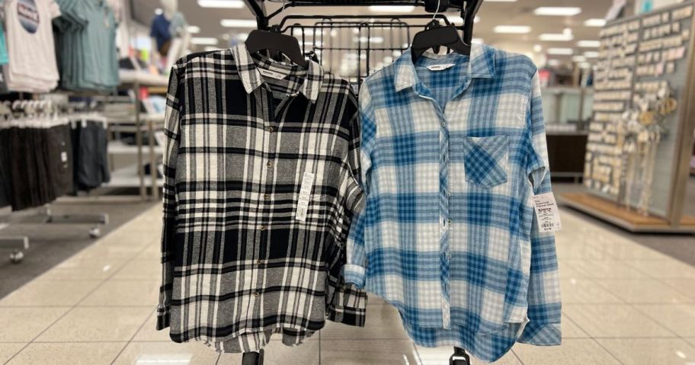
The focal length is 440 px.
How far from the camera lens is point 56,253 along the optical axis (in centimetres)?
336

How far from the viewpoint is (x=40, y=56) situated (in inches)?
126

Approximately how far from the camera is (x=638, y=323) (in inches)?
93.2

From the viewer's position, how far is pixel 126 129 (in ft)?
17.1

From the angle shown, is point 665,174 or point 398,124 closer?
point 398,124

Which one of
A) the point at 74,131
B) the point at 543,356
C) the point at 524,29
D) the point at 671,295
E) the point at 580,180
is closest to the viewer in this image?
the point at 543,356

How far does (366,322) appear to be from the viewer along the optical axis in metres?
2.26

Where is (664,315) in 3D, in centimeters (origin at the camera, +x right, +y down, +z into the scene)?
(179, 75, 248)

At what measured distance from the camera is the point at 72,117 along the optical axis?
382 centimetres

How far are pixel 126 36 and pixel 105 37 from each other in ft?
23.4

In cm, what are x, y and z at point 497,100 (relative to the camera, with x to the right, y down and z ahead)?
(45, -24, 131)

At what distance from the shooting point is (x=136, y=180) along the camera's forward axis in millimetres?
5449

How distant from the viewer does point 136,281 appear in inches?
110

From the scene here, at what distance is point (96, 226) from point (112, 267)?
930 millimetres

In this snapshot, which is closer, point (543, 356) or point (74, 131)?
point (543, 356)

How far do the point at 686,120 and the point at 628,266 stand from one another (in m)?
1.69

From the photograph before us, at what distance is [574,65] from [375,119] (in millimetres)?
9796

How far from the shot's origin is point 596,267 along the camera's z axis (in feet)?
10.7

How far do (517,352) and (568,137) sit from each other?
5934mm

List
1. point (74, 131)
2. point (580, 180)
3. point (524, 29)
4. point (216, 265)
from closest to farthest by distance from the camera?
point (216, 265), point (74, 131), point (580, 180), point (524, 29)

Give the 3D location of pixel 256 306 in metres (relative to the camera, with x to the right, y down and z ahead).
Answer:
(-0.29, 0.39, 1.38)

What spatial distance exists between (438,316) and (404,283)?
0.48 ft

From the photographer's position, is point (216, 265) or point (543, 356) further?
point (543, 356)
